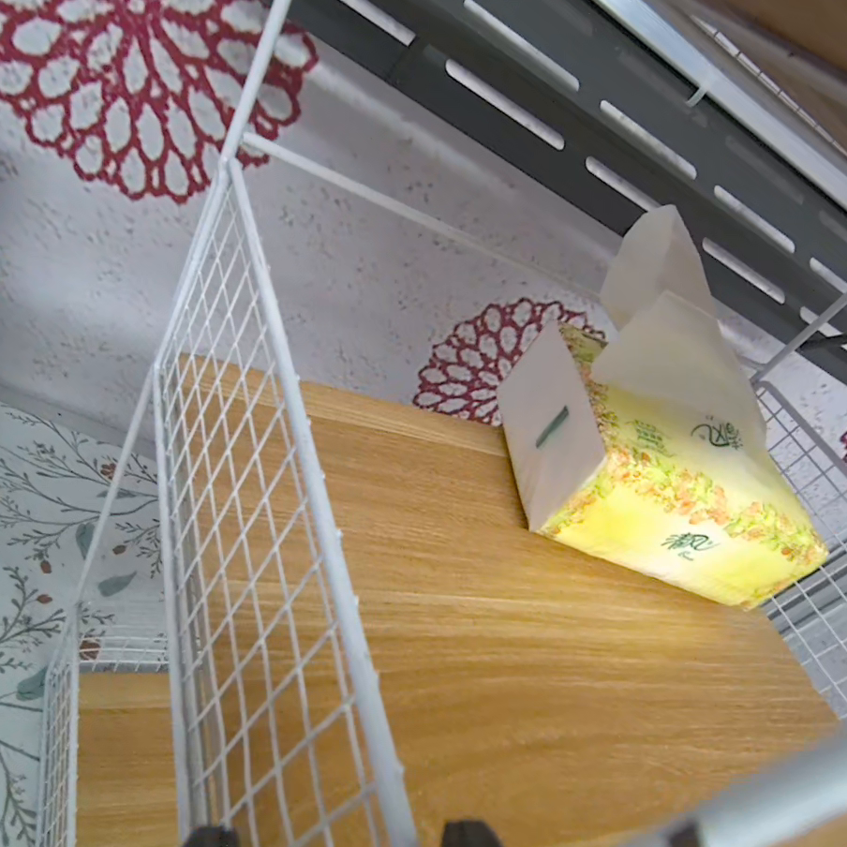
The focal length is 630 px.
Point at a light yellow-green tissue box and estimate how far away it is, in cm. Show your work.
Pixel: (646, 482)
Opposite edges: (617, 563), (695, 410)
Apparent size = √((695 - 617)² + (563 - 410)²) = 172 px
Physical size ≈ 6.6 cm
Distance = focal length · physical size / apparent size = 630 · 6.6 / 172 = 24.2 cm
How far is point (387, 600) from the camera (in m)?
0.20
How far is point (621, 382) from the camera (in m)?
0.25
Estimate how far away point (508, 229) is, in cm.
45.0
